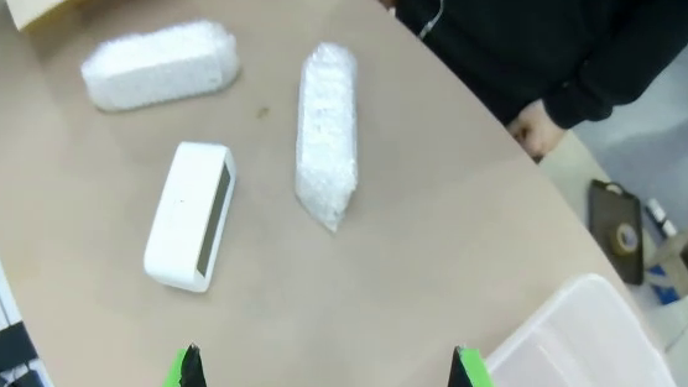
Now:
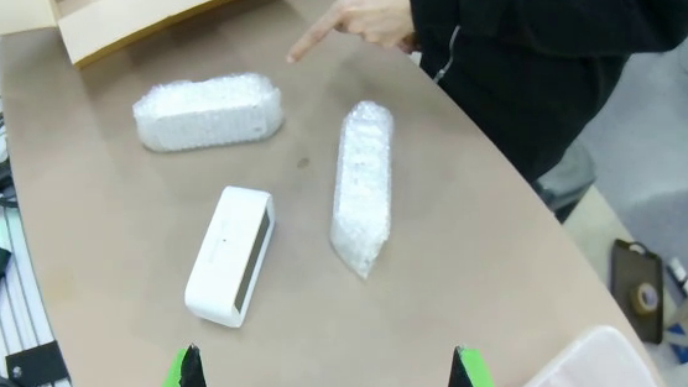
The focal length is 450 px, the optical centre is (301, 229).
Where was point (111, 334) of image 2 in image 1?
[76, 308]
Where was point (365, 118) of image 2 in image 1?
[326, 60]
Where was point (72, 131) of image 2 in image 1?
[23, 100]
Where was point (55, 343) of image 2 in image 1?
[22, 322]
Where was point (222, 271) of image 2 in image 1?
[181, 234]
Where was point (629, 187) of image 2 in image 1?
[604, 126]
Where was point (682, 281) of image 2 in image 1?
[661, 221]
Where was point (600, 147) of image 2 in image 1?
hidden
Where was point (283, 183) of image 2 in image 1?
[242, 135]
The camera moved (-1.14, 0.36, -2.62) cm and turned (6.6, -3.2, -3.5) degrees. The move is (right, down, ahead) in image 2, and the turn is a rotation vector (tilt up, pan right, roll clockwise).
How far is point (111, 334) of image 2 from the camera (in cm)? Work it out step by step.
In image 1: (76, 308)
Lens distortion: too large to triangulate
Depth by eye ~ 45.6 cm
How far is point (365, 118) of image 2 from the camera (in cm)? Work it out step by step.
In image 1: (326, 60)
Lens distortion: too large to triangulate
Depth by eye ~ 48.0 cm
